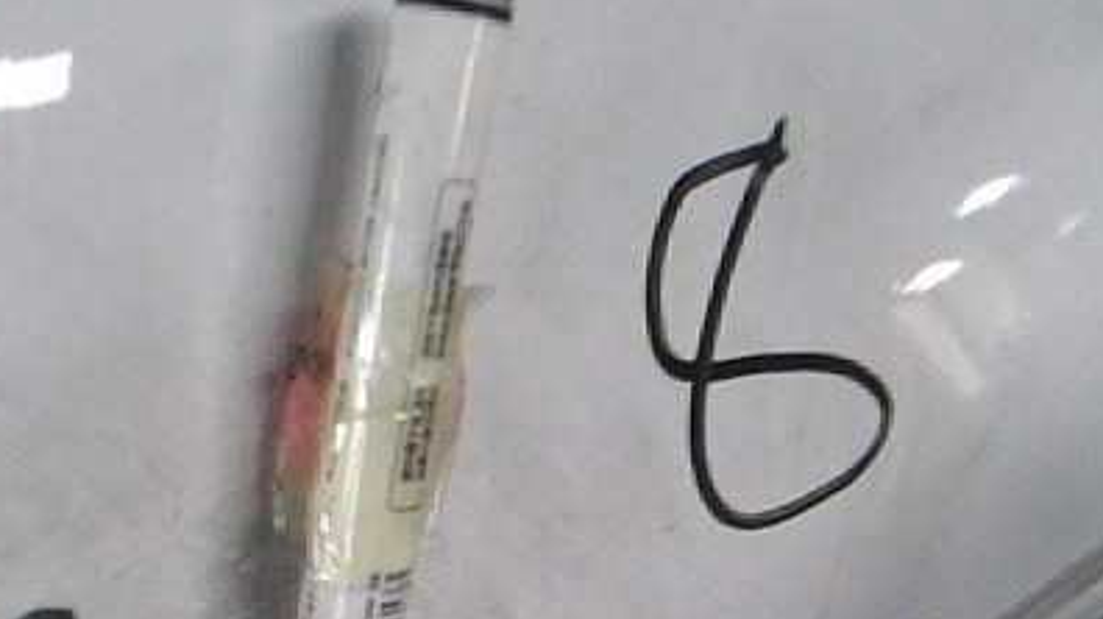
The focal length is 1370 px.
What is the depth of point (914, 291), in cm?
29.2
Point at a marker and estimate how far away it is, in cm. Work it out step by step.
Pixel: (394, 322)
Endpoints: (316, 434), (448, 451)
Size in pixels = √((448 − 316)² + (451 − 434)²) = 133 px
Actual size ≈ 1.8 cm
Depth = focal length × actual size / size in pixels = 1370 × 1.8 / 133 = 18.5 cm
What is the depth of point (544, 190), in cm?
22.2
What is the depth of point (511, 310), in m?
0.223
